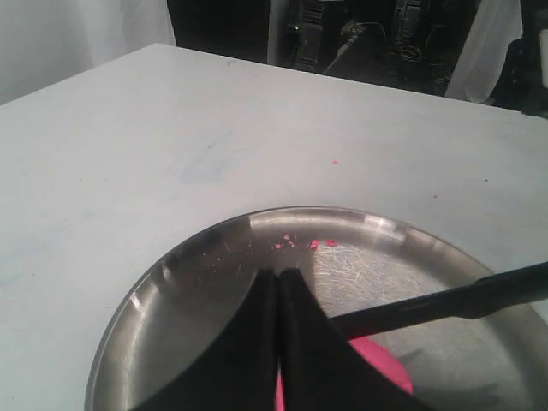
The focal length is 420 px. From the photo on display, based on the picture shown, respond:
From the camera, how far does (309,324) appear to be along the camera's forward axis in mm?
85

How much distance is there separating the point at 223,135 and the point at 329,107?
0.513 ft

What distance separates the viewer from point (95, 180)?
1.287 ft

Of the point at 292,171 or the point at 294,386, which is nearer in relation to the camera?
the point at 294,386

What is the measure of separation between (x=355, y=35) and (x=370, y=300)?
1.694 metres

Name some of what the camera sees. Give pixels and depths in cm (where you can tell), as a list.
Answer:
- knife (445, 302)
- dough (390, 364): 20.8 cm

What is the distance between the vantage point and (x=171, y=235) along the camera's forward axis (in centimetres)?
33.3

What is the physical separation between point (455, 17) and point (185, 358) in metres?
1.781

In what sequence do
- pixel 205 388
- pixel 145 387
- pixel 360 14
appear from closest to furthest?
pixel 205 388, pixel 145 387, pixel 360 14

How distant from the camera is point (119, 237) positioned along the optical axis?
32.9cm

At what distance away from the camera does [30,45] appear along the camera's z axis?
545mm

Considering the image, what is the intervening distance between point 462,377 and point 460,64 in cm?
155.8

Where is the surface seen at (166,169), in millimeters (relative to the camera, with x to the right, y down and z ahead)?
(-104, -16, 412)

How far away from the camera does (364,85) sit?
622 mm

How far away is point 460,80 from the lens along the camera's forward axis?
1.598 metres

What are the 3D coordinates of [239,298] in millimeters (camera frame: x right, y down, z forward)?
(-22, 75, 283)

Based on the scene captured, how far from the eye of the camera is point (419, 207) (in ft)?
1.231

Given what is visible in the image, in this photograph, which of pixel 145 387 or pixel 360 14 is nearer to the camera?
pixel 145 387
